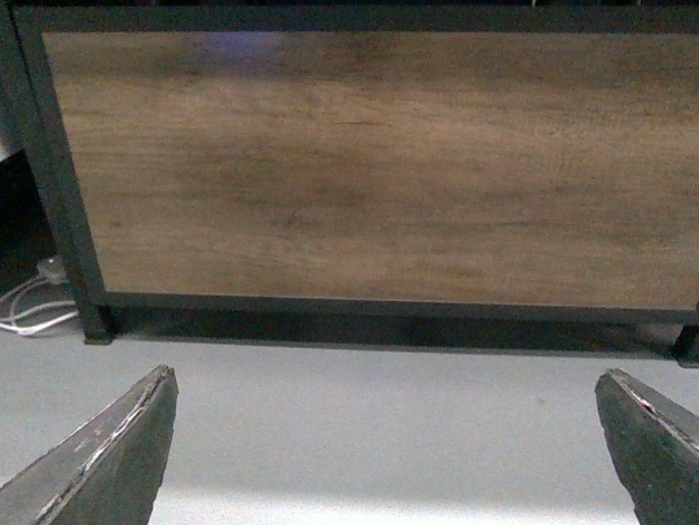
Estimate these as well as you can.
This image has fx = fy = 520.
The range from the camera to the spot at pixel x=645, y=171 is 68 cm.
Depth-wise, of the spot at pixel x=491, y=221 and the spot at pixel x=273, y=65, the nearer is the spot at pixel x=273, y=65.
A string stretched from the spot at pixel x=596, y=222 to the spot at pixel x=5, y=40 would measure 80 cm.
Depth comparison of the spot at pixel x=392, y=307 and the spot at pixel x=5, y=40: the farther is the spot at pixel x=392, y=307.
The real-world distance between the spot at pixel x=392, y=307 and the spot at pixel x=486, y=163 is approximately 26 cm.
Seen from the camera, the spot at pixel x=596, y=222 lies at a depth of 71 cm.
The spot at pixel x=486, y=163 appears at a camera distance of 68 cm.
